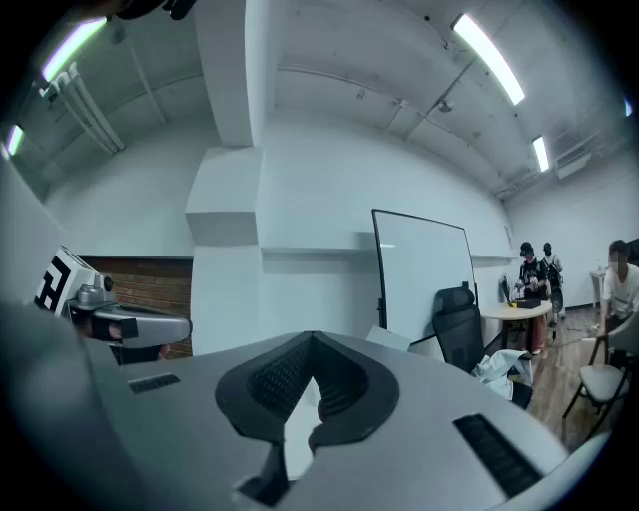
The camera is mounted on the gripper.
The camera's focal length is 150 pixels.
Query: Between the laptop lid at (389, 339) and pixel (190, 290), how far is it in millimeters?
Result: 1257 mm
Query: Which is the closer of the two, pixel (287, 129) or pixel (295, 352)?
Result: pixel (295, 352)
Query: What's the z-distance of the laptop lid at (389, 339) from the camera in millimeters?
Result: 670 mm
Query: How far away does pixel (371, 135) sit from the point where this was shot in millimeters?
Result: 1423 mm
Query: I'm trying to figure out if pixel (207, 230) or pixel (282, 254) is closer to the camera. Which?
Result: pixel (207, 230)
